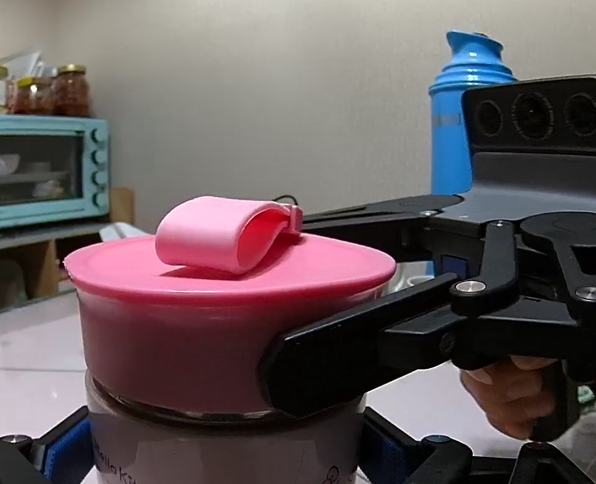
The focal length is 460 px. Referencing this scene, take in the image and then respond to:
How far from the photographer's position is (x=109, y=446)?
0.094 m

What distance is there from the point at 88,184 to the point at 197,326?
4.190ft

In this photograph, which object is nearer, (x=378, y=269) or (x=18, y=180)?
(x=378, y=269)

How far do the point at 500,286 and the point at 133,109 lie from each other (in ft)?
4.304

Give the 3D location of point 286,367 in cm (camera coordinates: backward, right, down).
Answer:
(-9.0, -0.2, 2.5)

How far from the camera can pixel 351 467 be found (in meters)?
0.109

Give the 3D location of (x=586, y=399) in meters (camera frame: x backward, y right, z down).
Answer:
(-0.308, 0.238, 0.114)

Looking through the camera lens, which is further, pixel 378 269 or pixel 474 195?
pixel 474 195

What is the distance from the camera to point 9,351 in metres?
0.395

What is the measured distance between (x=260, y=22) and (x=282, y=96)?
0.212 metres

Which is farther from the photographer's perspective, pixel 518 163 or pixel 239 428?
pixel 518 163

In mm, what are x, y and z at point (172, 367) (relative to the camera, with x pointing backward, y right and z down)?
(-85, -24, 24)

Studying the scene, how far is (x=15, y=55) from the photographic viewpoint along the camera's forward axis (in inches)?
45.54

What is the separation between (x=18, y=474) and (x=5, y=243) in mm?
1028

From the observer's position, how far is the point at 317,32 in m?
1.033

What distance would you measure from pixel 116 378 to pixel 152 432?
0.014 metres

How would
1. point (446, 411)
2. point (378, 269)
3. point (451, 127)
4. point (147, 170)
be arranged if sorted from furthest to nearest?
point (147, 170)
point (451, 127)
point (446, 411)
point (378, 269)

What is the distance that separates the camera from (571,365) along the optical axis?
94mm

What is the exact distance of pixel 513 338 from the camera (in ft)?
0.316

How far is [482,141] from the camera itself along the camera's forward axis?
0.209 meters

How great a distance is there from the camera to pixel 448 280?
11.2cm

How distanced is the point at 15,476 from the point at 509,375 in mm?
185

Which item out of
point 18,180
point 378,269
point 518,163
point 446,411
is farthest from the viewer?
point 18,180
